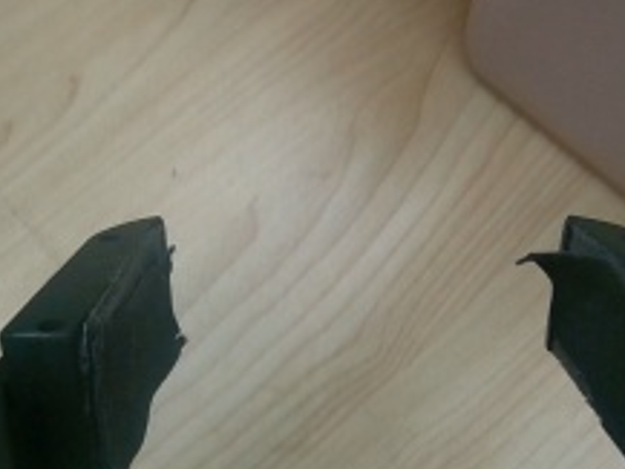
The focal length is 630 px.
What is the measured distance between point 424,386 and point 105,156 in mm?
150

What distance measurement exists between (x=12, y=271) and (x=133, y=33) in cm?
11.5

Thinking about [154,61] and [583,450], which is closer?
[583,450]

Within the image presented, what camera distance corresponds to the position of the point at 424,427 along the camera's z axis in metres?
0.20

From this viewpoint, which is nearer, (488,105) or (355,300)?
(355,300)

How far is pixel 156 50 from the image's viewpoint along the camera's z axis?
0.27 metres

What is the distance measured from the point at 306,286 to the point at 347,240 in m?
0.02

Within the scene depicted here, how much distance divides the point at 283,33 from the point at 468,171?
99mm

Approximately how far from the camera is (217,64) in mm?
266

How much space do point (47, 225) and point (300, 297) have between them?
0.10 meters

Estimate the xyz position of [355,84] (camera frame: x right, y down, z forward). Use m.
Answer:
(0.018, -0.061, 0.260)

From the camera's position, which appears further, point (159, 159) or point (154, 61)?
point (154, 61)

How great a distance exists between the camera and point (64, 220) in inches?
9.33

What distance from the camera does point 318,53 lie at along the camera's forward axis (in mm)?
268

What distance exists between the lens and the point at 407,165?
0.24 metres

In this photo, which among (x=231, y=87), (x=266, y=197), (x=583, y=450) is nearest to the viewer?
(x=583, y=450)

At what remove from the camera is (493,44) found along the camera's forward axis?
0.770 ft

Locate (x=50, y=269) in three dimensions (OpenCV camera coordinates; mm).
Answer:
(-95, 13, 228)

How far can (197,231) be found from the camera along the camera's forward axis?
233 mm

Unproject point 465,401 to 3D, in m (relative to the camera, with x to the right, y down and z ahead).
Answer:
(0.051, 0.056, 0.205)

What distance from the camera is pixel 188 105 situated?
258mm

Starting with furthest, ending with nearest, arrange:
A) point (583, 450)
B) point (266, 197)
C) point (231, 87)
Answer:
point (231, 87) > point (266, 197) > point (583, 450)
